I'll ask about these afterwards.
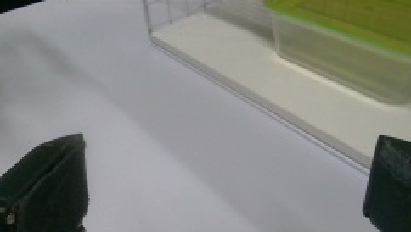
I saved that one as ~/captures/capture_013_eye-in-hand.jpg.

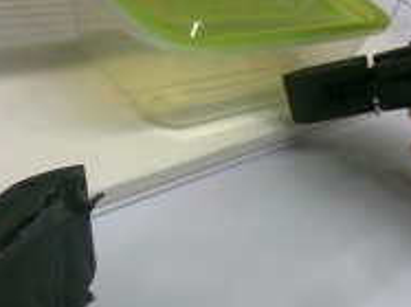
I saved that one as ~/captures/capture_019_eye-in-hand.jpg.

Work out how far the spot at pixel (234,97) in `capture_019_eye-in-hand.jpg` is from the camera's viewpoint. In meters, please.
0.229 metres.
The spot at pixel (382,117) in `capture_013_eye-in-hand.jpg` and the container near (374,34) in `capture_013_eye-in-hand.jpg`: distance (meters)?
0.060 metres.
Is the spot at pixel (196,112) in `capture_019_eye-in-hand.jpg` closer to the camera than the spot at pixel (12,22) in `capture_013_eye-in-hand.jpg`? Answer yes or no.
Yes.
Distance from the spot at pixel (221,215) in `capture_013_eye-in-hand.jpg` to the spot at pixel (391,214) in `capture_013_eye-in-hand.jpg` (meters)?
0.153 metres.
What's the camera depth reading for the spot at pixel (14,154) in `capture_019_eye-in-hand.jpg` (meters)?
0.183 metres.
